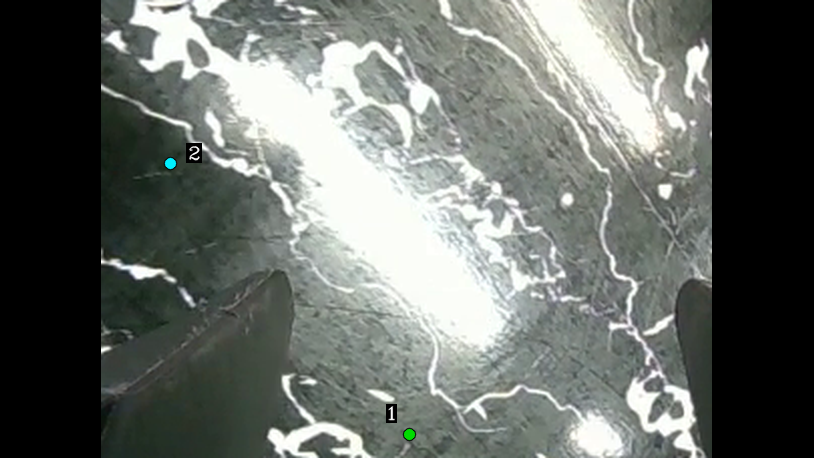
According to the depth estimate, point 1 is 297 millimeters from the camera.
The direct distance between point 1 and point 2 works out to 131 millimeters.
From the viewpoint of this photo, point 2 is 248 millimeters away.
